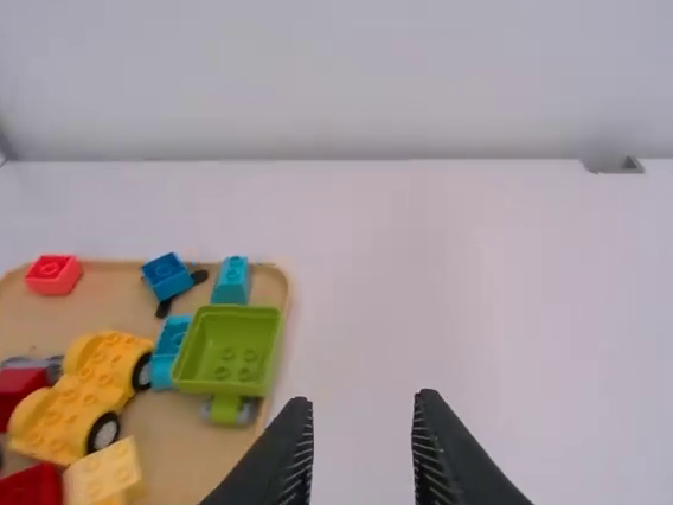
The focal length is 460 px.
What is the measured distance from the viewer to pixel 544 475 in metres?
0.28

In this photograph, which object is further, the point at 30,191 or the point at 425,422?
the point at 30,191

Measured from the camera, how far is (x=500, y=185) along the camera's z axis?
1.658 feet

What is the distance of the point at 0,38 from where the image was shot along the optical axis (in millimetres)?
528

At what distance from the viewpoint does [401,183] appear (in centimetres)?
52.1

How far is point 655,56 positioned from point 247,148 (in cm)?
47.8

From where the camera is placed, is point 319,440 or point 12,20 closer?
point 319,440

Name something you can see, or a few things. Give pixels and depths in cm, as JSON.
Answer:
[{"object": "yellow toy car", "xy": [72, 401], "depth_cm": 31.2}]

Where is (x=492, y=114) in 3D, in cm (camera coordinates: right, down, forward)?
(18.4, -16.3, 53.4)

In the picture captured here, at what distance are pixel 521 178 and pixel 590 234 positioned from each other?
0.11 meters

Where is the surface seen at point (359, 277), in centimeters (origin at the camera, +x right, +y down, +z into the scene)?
(2.1, 2.3, 41.7)

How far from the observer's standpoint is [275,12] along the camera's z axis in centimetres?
48.2

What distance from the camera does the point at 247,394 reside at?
312 mm

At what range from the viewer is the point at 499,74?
19.79 inches

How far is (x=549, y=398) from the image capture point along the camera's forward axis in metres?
0.32

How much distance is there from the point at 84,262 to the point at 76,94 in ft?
0.80

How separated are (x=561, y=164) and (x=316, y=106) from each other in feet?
0.97

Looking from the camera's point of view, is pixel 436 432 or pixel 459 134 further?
pixel 459 134
